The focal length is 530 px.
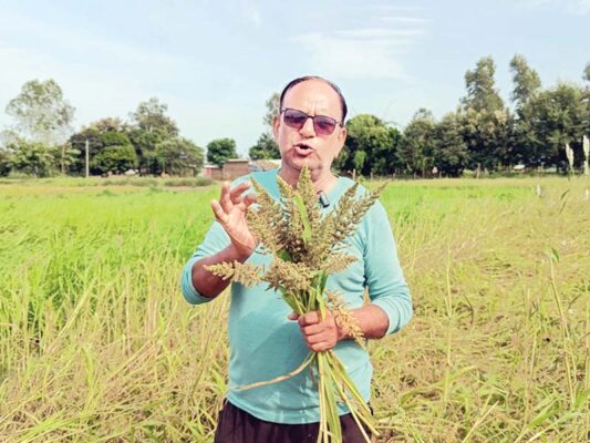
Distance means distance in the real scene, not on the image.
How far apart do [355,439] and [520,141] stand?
3741 cm

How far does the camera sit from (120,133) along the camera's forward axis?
52.1 meters

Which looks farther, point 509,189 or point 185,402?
point 509,189

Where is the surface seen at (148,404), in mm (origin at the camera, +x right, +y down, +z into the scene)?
(-469, 588, 1701)

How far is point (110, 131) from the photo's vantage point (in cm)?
5406

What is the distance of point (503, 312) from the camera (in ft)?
9.86

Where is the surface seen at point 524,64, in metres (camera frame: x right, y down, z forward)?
(17.84, -12.20, 41.13)

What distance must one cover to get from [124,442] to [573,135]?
3589 centimetres

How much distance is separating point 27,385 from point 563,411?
6.01 ft

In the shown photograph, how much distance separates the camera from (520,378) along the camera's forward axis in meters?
2.00

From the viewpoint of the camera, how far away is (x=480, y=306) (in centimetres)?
327

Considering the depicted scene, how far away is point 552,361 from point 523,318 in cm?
53

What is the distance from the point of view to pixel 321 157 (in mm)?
1188

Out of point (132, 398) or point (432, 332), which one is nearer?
point (132, 398)

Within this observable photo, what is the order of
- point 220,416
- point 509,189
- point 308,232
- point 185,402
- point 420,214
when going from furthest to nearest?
point 509,189
point 420,214
point 185,402
point 220,416
point 308,232

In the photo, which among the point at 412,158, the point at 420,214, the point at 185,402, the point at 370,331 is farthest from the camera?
the point at 412,158

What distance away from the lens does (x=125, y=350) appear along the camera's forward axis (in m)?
2.15

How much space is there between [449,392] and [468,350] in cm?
60

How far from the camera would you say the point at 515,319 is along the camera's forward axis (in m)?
2.79

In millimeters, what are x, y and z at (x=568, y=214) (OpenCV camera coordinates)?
(3772, -99, 7285)

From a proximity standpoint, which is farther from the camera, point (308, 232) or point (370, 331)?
point (370, 331)

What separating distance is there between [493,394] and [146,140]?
54822 mm

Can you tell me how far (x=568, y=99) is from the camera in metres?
34.3
